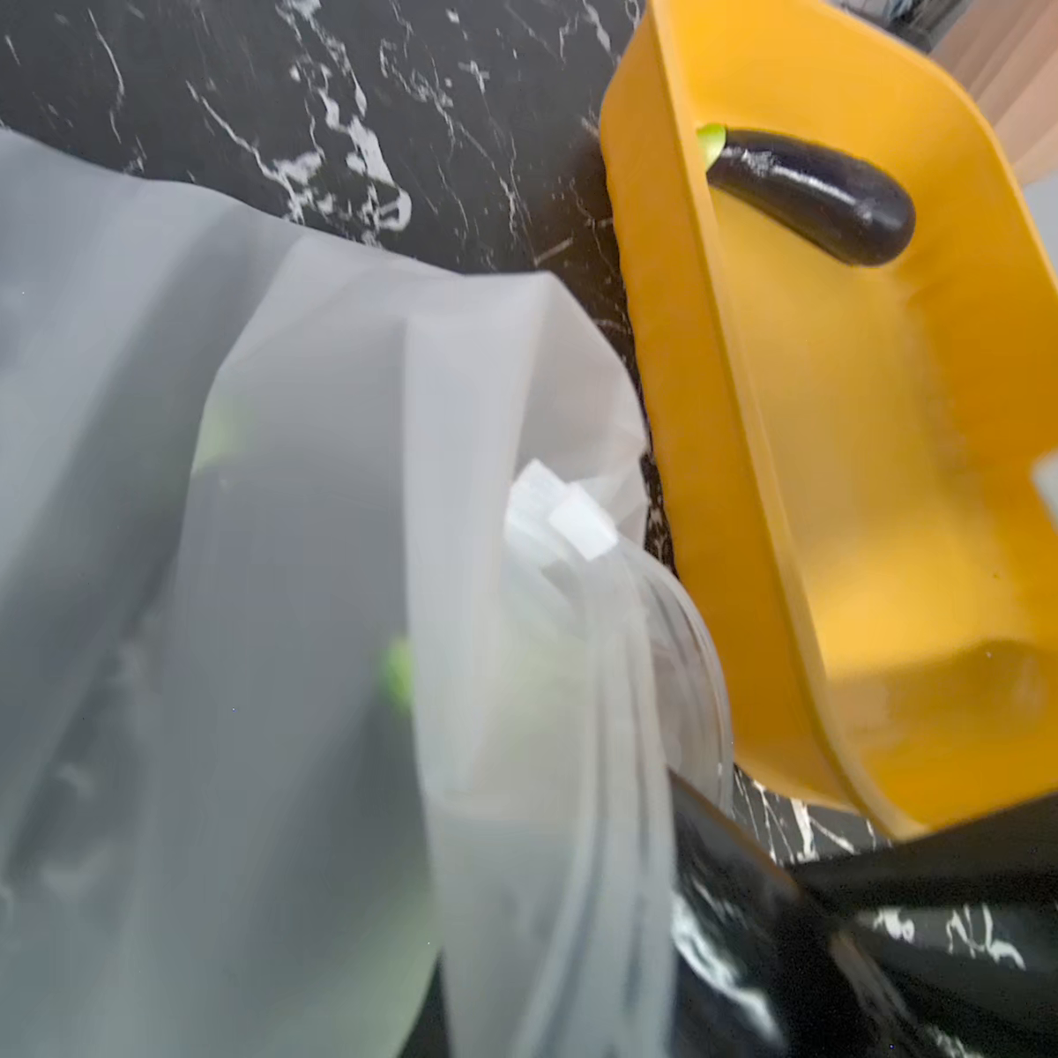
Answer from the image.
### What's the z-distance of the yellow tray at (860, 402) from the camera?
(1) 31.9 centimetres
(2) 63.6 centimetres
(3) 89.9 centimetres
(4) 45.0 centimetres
1

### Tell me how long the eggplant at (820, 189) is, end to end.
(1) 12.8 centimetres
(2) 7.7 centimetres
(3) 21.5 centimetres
1

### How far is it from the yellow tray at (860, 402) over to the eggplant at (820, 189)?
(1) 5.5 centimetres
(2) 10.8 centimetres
2

